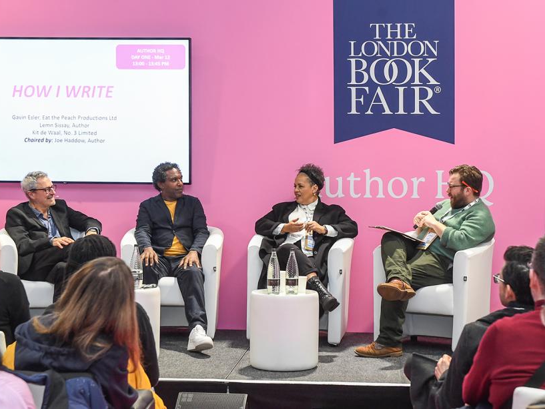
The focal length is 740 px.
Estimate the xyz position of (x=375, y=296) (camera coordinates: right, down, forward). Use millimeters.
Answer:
(702, 625, 4984)

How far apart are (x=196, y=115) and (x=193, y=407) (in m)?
2.65

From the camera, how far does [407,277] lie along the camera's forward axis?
4790 millimetres

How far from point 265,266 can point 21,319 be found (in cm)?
241

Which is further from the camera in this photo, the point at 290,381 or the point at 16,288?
the point at 290,381

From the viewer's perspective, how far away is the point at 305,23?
18.7 feet

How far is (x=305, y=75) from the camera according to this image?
5.73 meters

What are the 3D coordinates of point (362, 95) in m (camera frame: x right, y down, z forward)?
(0.70, -0.85, 5.68)

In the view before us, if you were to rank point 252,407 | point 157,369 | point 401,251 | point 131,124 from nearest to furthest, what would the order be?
point 157,369
point 252,407
point 401,251
point 131,124

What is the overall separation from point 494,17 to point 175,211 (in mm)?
2829

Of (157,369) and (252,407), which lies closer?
(157,369)

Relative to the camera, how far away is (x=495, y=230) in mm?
5618

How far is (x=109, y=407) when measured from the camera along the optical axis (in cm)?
226

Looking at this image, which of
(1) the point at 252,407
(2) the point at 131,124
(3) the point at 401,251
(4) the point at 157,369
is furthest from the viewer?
(2) the point at 131,124

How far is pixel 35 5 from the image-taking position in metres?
5.90

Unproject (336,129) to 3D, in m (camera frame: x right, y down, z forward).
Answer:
(0.50, -0.58, 5.72)

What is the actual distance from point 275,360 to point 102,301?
2303 mm

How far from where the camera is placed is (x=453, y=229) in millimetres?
4895

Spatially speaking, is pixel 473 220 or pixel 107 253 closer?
pixel 107 253

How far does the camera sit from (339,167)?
5734 mm

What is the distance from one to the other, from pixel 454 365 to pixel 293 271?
2158mm

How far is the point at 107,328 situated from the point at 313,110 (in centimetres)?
381

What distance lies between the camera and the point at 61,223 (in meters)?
5.57
